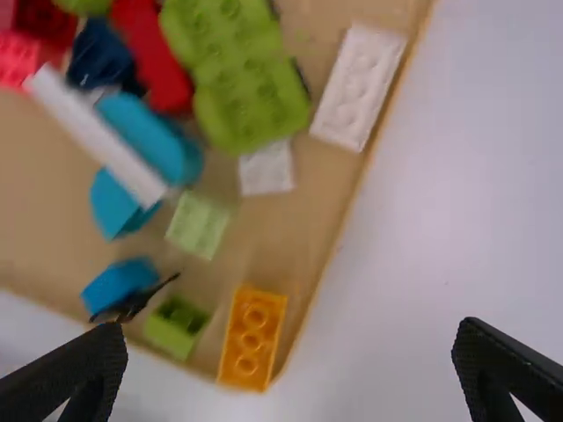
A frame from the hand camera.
1. How far ahead along the tool axis is the green block at (x=172, y=327) from the TCP? Roughly is fine. Write numbers in words.
nine centimetres
2. Identify whether the orange block at (x=257, y=311) is left or right of the gripper in the image.
left
3. How far are the tips of the gripper jaws from the white block at (x=370, y=53)? Roughly is fine. Write numbers in words.
sixteen centimetres
4. From the fingertips, how far forward (along the gripper axis) is the orange block at (x=257, y=311)? Roughly is fine. Write numbers in words.
nine centimetres
5. Sideways, where's the green block at (x=172, y=327) compared to the fingertips? Roughly is fine. Write numbers in words.
left seven centimetres
